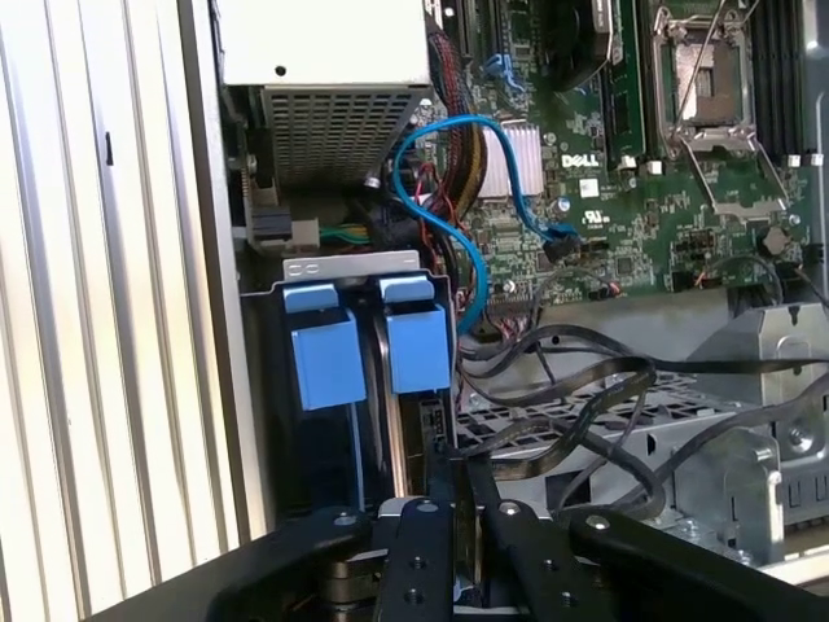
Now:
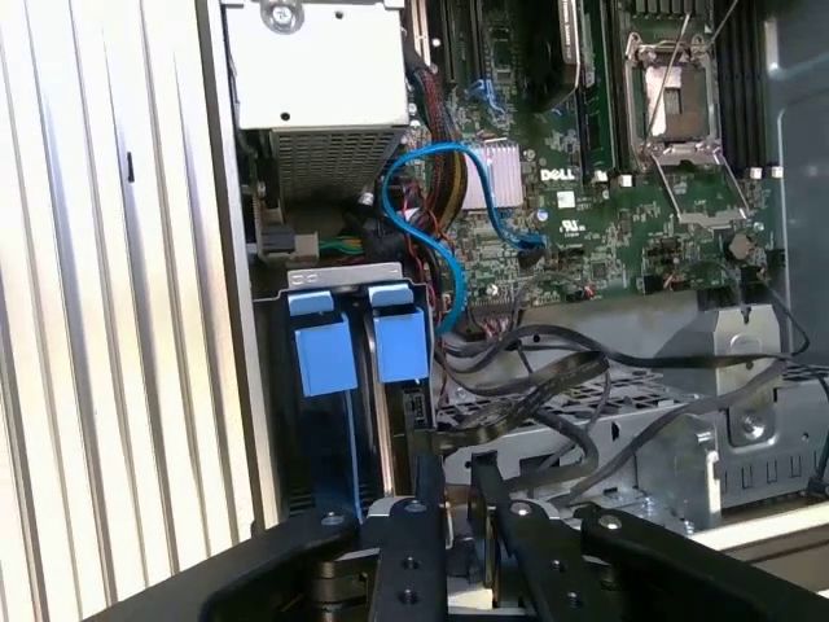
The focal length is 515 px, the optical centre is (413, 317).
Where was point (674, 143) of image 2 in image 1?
[705, 127]
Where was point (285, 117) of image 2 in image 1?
[280, 71]
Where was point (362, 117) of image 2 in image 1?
[373, 74]
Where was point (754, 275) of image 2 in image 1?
[791, 271]
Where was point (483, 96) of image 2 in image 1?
[501, 73]
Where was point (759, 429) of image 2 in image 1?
[808, 441]
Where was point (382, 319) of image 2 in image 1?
[396, 318]
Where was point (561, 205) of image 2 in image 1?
[584, 194]
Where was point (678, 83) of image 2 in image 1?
[710, 62]
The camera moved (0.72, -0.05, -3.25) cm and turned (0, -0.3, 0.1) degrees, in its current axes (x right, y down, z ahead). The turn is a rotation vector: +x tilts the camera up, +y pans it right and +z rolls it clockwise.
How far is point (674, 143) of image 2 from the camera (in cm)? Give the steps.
Same point in image 1: (705, 127)
Lens distortion: small
Without the rotation = (705, 127) rotated by (0, 0.3, -0.1) degrees = (708, 126)
Shift in x = 708 − 674 = 34 px
Pixels from centre = 708 − 413 = 295 px
Depth = (focal length × move right − pixels from centre × move ahead) / shift = (515 × 0.72 − 295 × (-3.25)) / 34 = (370.8 − (-958.75)) / 34 = 1329.55 / 34 = 39.1 cm
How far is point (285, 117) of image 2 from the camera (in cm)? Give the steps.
Same point in image 1: (280, 71)
Lens distortion: small
Without the rotation = (280, 71) rotated by (0, 0.3, -0.1) degrees = (282, 72)
Shift in y = 72 − 117 = -45 px
Pixels from centre = 72 − 317 = -245 px
Depth = (focal length × move down − pixels from centre × move ahead) / shift = (515 × (-0.05) − (-245) × (-3.25)) / (-45) = (-25.75 − 796.25) / (-45) = -822 / (-45) = 18.3 cm
